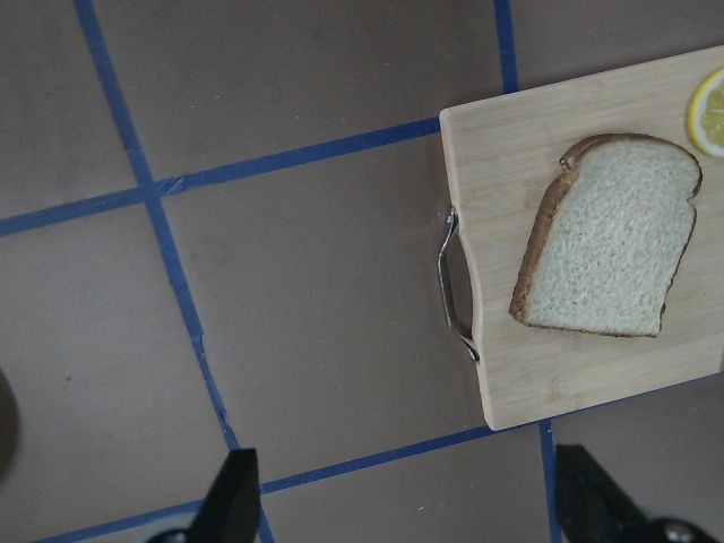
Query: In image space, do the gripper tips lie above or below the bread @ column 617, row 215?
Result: below
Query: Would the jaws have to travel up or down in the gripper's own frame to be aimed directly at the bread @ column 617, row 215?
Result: up
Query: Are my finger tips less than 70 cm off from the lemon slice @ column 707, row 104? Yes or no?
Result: yes
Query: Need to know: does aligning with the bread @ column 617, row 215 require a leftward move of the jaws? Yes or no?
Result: no
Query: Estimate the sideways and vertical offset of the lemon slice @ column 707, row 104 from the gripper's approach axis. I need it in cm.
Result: right: 20.4, up: 14.3
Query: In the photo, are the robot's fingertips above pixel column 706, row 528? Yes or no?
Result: yes
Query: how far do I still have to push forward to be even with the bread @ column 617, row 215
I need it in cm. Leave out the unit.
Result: 18.9
